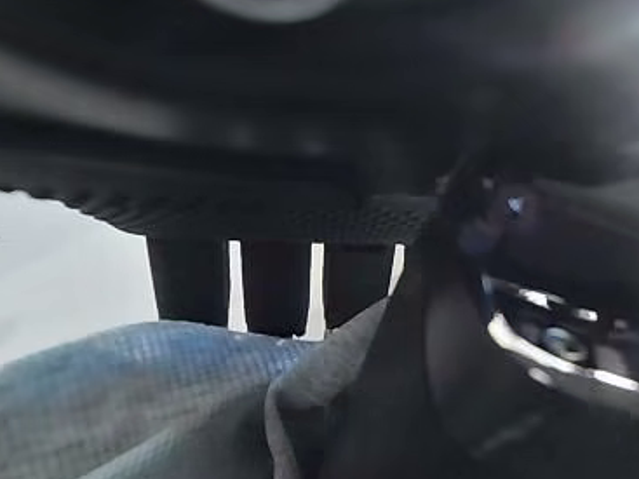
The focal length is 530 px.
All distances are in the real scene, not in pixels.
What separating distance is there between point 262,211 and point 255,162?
13mm

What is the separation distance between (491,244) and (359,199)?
18 millimetres

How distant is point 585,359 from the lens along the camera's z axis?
0.059 meters

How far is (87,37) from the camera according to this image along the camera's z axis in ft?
0.177

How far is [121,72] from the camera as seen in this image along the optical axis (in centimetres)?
5.7

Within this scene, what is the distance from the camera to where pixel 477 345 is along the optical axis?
0.059 metres

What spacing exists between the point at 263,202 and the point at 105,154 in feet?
0.066

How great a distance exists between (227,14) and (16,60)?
0.021 meters

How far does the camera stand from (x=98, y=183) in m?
0.069

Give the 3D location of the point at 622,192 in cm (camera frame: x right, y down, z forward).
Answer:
(3.9, -0.6, 6.6)

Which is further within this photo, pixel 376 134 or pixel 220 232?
pixel 220 232

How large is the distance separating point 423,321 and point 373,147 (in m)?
0.023

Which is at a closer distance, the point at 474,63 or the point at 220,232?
the point at 474,63

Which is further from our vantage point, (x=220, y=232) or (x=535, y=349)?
(x=220, y=232)

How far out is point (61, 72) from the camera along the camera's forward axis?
2.24 inches

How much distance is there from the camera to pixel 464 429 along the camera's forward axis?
6.1cm

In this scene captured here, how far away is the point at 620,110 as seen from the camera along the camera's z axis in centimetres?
5.9

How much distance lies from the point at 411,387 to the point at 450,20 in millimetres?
43

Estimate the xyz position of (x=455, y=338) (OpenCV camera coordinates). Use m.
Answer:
(0.016, 0.012, 0.062)

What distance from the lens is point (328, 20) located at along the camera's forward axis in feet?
0.171

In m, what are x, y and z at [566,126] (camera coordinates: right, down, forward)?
(0.028, -0.013, 0.061)
